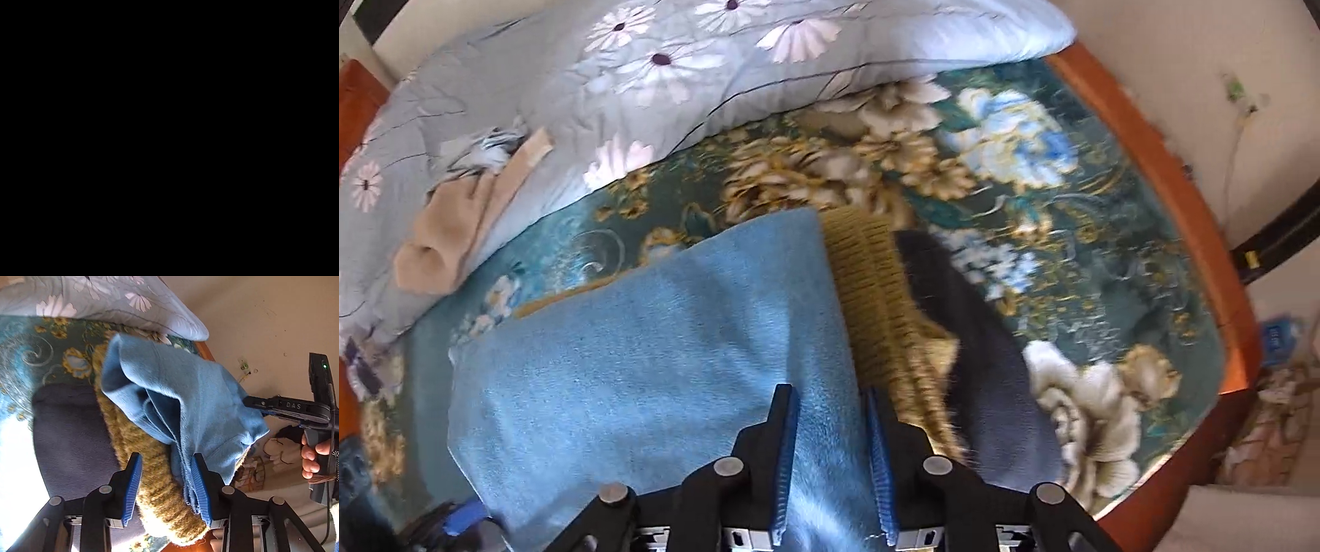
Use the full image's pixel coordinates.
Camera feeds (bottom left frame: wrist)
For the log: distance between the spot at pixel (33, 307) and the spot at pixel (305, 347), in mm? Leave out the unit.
2043
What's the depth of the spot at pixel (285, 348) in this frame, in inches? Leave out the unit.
54.8
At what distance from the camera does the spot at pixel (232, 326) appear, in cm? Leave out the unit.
166.4
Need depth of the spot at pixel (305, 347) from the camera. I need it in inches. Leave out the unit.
49.4
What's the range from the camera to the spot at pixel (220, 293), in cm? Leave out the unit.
162.2
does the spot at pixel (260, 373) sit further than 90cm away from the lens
yes
